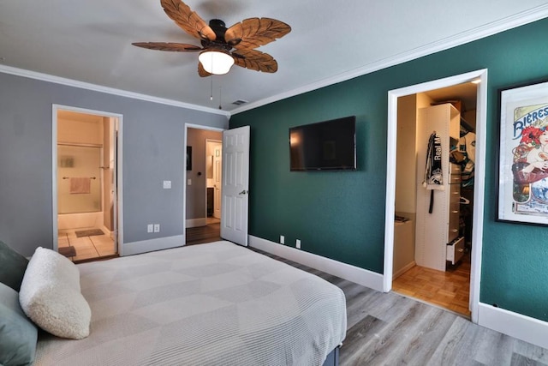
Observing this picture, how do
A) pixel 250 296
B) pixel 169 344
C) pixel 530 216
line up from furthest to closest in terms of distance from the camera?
pixel 530 216
pixel 250 296
pixel 169 344

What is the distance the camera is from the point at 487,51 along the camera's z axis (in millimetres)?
2094

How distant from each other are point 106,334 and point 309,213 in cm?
276

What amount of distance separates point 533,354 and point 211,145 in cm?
653

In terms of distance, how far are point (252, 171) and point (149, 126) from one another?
182cm

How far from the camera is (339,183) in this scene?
3129mm

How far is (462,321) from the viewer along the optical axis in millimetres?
2172

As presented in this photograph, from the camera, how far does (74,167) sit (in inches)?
230

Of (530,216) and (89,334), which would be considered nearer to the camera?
(89,334)

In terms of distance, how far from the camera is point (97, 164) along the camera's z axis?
610cm

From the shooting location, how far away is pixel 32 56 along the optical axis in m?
2.68

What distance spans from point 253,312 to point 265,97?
11.2ft

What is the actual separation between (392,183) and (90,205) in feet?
21.2

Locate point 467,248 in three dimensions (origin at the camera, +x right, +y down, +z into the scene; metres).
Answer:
(3.17, 1.07, 4.15)

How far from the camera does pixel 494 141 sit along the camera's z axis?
2.05 metres

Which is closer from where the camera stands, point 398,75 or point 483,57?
point 483,57

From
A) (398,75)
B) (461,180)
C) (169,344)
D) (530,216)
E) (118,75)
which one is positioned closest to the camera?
(169,344)

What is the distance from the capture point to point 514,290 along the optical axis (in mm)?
1985

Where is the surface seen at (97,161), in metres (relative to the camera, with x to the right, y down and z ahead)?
(-4.27, -0.52, 6.10)

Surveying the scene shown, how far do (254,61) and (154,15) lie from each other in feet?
2.69

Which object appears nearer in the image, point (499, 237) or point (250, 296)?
point (250, 296)

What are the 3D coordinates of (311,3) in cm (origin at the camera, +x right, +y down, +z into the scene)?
(26, -127, 179)

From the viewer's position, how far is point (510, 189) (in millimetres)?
1973
